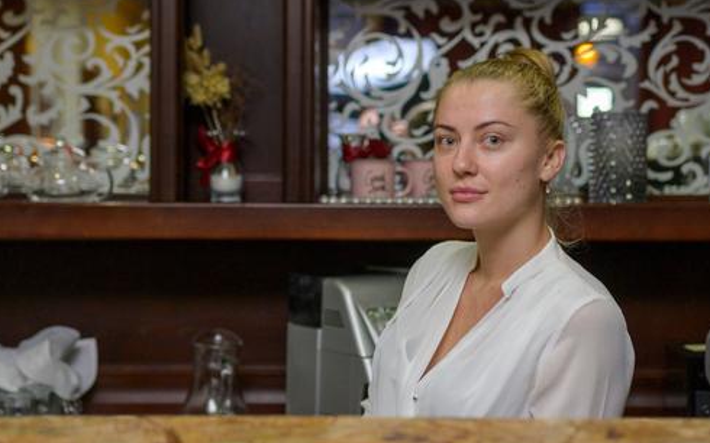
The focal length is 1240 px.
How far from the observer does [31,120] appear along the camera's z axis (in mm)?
3321

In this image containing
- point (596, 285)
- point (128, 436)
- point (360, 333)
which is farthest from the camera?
point (360, 333)

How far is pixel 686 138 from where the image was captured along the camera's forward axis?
3.21m

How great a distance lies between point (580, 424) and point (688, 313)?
2.13 meters

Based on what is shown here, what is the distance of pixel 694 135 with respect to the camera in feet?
10.5

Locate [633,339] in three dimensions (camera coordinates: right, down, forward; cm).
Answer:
(75, 32, 330)

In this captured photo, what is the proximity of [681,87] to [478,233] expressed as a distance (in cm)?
135

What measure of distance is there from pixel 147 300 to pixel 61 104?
570 mm

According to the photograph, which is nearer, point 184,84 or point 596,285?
point 596,285

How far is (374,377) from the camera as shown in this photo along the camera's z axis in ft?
7.31

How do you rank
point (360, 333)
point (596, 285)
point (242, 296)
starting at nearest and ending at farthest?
point (596, 285)
point (360, 333)
point (242, 296)

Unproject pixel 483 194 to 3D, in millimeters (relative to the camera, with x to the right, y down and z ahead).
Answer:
(212, -44, 2033)

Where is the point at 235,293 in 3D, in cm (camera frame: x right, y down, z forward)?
(-32, 19, 340)

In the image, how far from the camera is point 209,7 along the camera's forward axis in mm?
3281

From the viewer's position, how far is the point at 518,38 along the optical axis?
326 centimetres

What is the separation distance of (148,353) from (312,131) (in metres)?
0.84

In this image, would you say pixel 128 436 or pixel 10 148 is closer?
pixel 128 436

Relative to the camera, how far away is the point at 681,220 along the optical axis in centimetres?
283

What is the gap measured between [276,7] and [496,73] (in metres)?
1.32

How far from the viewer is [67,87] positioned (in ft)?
10.9

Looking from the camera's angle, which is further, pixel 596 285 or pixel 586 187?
pixel 586 187

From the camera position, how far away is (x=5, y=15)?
3326 millimetres

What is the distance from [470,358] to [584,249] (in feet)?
4.27
